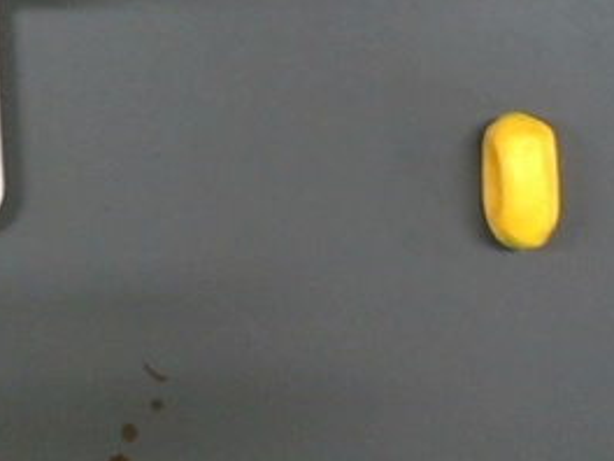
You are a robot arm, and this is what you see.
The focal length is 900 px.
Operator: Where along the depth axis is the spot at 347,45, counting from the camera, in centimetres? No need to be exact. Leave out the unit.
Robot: 55
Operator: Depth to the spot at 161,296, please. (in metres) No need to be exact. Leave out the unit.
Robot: 0.59
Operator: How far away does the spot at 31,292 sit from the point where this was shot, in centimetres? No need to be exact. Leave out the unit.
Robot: 59
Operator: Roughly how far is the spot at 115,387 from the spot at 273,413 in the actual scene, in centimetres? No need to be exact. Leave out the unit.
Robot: 11
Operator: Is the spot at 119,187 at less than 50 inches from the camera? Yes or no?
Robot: Yes.
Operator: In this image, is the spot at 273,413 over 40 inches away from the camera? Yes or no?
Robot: No.
